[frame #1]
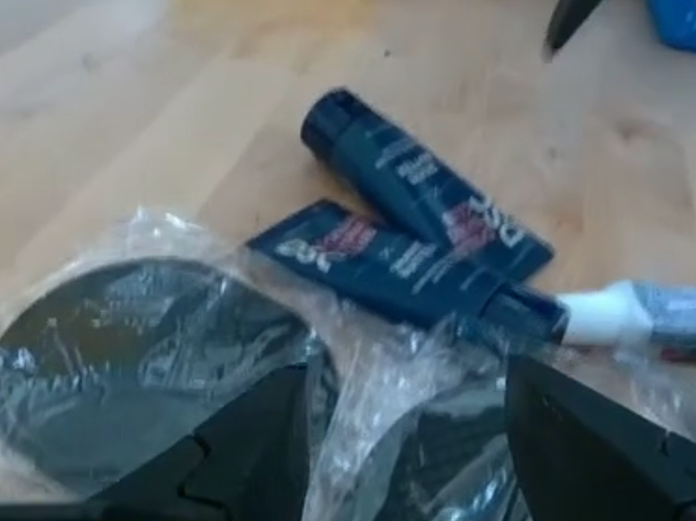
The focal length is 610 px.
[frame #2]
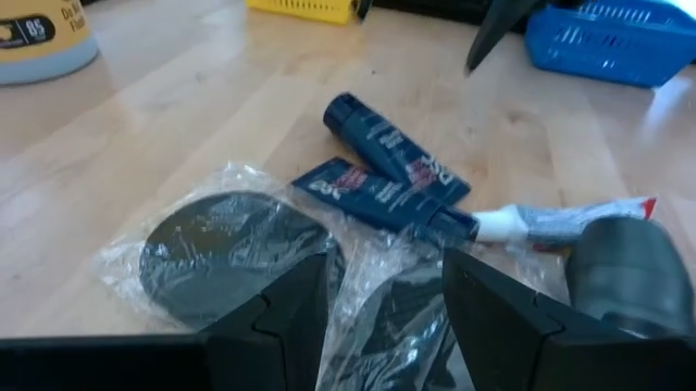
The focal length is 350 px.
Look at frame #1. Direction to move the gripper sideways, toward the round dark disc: left.
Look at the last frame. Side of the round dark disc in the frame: left.
